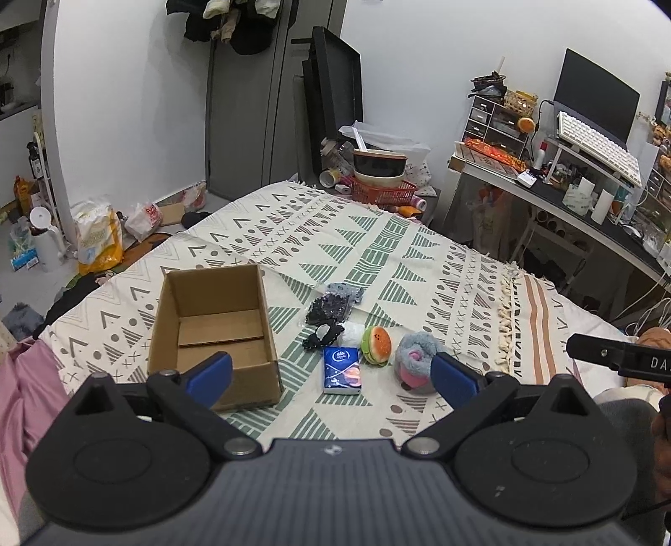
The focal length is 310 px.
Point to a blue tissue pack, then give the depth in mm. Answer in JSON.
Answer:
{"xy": [342, 369], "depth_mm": 423}

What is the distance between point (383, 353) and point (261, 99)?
4.635ft

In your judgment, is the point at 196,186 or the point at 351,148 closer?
the point at 351,148

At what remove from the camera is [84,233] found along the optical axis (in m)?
0.99

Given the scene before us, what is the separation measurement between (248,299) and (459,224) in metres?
0.95

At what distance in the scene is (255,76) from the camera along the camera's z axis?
1.29 meters

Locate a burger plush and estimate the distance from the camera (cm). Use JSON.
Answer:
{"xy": [376, 346], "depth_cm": 45.0}

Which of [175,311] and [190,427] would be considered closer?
[190,427]

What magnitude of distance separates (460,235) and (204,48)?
161.3cm

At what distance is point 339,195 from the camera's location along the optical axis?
3.207 ft

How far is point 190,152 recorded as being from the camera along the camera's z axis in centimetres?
155.4

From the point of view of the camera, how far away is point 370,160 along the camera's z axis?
0.83m

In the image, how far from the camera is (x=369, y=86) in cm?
109.8

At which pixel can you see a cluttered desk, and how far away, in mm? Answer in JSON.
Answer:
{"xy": [587, 197], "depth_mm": 600}

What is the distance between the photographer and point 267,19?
1002 mm

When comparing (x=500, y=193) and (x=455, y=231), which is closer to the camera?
(x=500, y=193)

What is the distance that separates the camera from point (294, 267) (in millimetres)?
635

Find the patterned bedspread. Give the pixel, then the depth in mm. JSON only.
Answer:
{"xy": [377, 252], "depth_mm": 707}

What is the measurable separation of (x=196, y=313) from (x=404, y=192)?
690mm

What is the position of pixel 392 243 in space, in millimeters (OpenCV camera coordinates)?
(144, -88, 740)

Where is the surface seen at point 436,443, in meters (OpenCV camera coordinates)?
(0.023, 0.037, 0.060)

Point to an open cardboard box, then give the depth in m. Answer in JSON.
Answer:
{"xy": [214, 332], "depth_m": 0.472}
